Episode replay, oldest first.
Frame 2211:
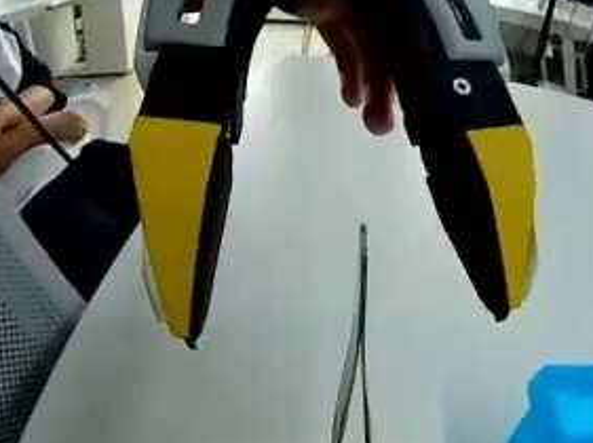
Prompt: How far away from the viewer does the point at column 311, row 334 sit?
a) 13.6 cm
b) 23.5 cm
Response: b

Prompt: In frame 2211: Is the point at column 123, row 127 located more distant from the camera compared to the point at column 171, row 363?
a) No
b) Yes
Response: b

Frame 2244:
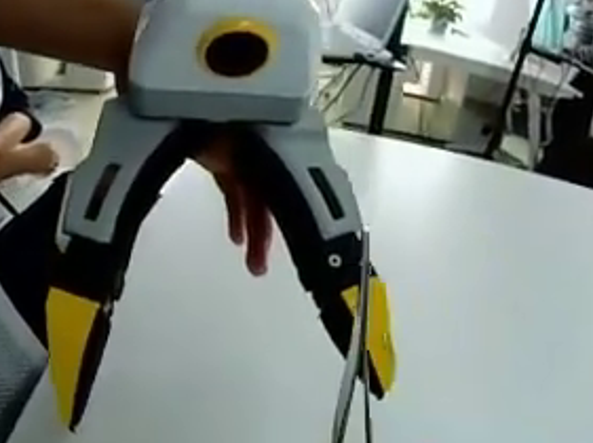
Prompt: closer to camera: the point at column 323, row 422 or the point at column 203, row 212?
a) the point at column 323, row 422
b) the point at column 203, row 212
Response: a

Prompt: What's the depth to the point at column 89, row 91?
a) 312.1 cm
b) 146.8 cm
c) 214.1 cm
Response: a

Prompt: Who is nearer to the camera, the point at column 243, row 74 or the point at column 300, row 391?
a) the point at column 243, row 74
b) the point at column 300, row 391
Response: a

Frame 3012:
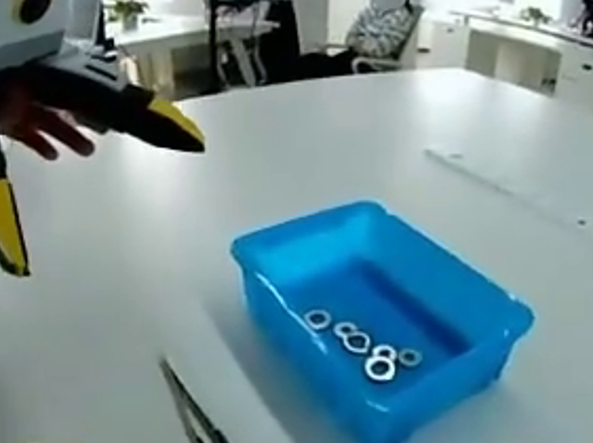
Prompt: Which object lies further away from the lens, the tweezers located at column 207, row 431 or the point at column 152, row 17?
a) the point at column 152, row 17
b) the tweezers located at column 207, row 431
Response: a

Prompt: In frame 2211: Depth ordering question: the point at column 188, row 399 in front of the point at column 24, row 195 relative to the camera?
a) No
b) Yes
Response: b

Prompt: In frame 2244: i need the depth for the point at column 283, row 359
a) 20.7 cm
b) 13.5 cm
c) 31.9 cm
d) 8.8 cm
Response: c

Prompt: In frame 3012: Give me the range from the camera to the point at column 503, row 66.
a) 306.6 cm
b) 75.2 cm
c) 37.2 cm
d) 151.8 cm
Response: a

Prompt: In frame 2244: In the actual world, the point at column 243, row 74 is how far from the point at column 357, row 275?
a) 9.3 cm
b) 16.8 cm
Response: a

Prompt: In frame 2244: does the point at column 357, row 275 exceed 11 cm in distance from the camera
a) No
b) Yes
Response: b

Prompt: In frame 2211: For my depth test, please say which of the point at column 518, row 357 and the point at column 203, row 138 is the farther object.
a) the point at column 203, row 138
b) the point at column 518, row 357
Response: b

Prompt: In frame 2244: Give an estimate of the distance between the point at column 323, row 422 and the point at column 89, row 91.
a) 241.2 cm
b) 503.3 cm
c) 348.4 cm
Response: c

